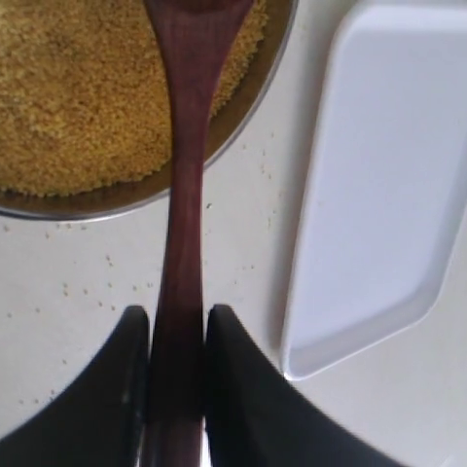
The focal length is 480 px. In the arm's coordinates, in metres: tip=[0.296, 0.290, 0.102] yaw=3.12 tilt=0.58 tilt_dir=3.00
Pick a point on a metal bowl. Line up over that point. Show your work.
Metal bowl: at (120, 198)
Going straight down, the gripper lands at: (35, 196)
Offset right in the picture ~ 0.010 m
Offset up in the picture ~ 0.019 m
Picture right, in the arm's axes = (cos(yaw), sin(yaw)) = (cos(3.12), sin(3.12)) = (-1.000, 0.022)
Picture up, in the arm's axes = (-sin(yaw), cos(yaw)) = (-0.022, -1.000)
Move = offset right * picture right + offset up * picture up = 0.010 * (-1.000, 0.022) + 0.019 * (-0.022, -1.000) = (-0.010, -0.019) m
Goal = tip + move = (0.296, 0.290) + (-0.010, -0.019) = (0.286, 0.271) m
Distance to move = sqrt((-0.010)**2 + (-0.019)**2) = 0.021 m
Lined up to begin with (within 0.02 m)? 0.021 >= 0.02, so no
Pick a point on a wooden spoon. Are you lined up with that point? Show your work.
Wooden spoon: at (196, 29)
Going straight down, the gripper lands at: (35, 196)
Offset right in the picture ~ 0.011 m
Offset up in the picture ~ 0.072 m
Picture right, in the arm's axes = (cos(yaw), sin(yaw)) = (cos(3.12), sin(3.12)) = (-1.000, 0.022)
Picture up, in the arm's axes = (-sin(yaw), cos(yaw)) = (-0.022, -1.000)
Move = offset right * picture right + offset up * picture up = 0.011 * (-1.000, 0.022) + 0.072 * (-0.022, -1.000) = (-0.013, -0.072) m
Goal = tip + move = (0.296, 0.290) + (-0.013, -0.072) = (0.283, 0.218) m
Distance to move = sqrt((-0.013)**2 + (-0.072)**2) = 0.073 m
Lined up (within 0.02 m)? 0.073 >= 0.02, so no
